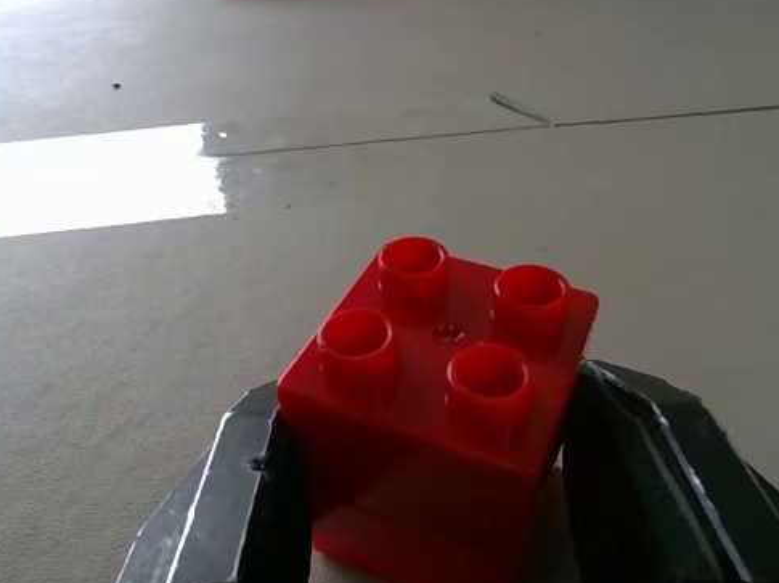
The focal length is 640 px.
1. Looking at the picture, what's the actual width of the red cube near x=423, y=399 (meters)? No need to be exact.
about 0.03 meters
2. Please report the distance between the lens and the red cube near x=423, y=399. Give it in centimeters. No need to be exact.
about 8 centimeters
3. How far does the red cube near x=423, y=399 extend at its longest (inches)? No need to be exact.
about 2 inches
